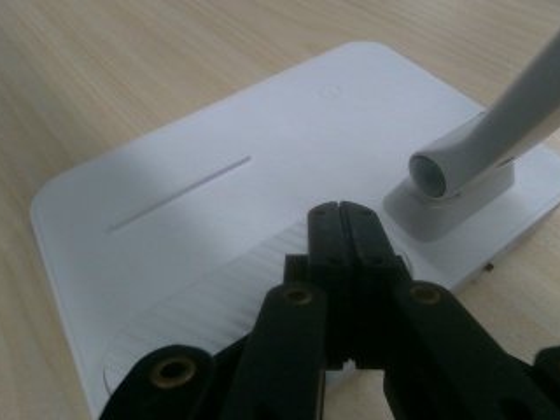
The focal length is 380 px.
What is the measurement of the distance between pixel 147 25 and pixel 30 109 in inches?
3.31

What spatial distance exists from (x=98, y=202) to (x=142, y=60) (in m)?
0.11

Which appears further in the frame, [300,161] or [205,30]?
[205,30]

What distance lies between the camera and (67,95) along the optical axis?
0.20 meters

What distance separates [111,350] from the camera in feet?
0.36

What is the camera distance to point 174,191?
142 millimetres

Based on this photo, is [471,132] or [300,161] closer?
[471,132]

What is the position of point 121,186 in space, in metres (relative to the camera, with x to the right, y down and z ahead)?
(-0.059, -0.009, 0.146)

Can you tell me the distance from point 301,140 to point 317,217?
6.3 cm

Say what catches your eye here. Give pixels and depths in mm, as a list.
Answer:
- hinge [433,175]: 101 mm

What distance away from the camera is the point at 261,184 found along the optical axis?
0.461 ft

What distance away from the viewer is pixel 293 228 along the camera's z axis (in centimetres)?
12.7

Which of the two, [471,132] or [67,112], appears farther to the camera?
[67,112]

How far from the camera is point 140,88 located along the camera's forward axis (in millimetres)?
200

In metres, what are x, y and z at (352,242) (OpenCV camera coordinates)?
(0.017, 0.007, 0.086)

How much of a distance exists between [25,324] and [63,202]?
0.144ft

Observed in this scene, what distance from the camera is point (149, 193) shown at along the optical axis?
0.14m

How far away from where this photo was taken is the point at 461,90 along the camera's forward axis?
18.3 cm
